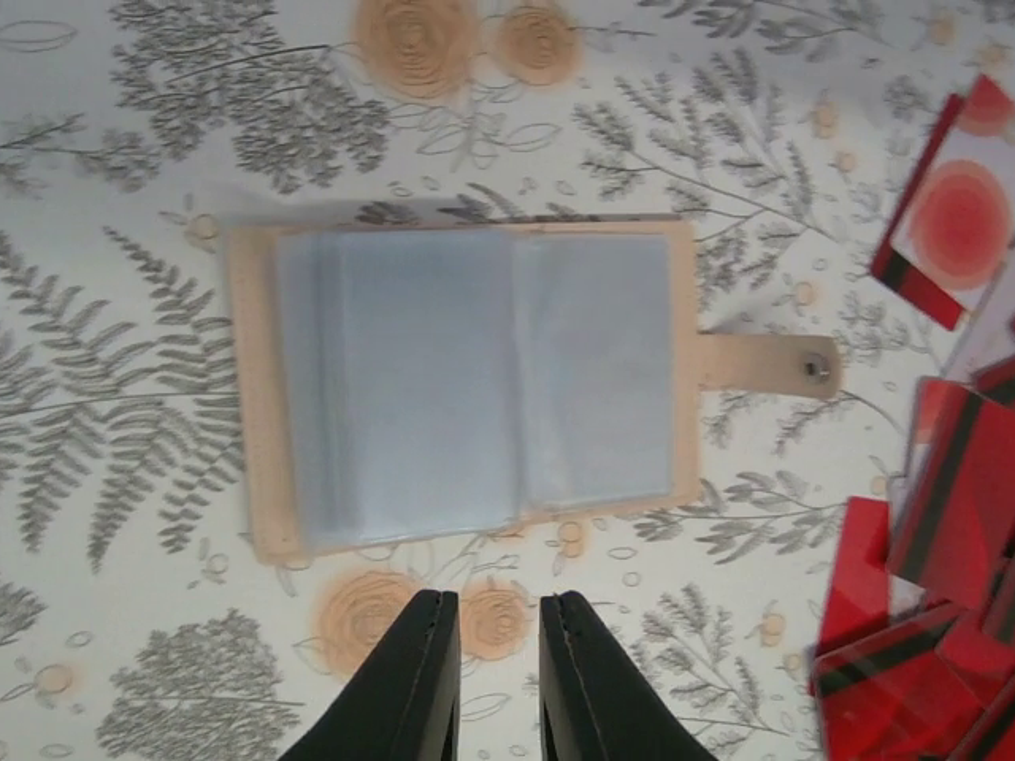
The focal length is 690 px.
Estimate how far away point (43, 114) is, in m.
0.194
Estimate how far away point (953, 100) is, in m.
0.280
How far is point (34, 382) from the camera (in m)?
0.199
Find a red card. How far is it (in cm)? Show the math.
Pixel: (988, 447)
Edge pixels: (926, 587), (1006, 410)
Apparent span = sqrt((1006 - 926)^2 + (587 - 410)^2) = 194 px
Real span ≈ 8.6 cm
Depth = focal length * real span / apparent span = 690 * 8.6 / 194 = 30.6 cm
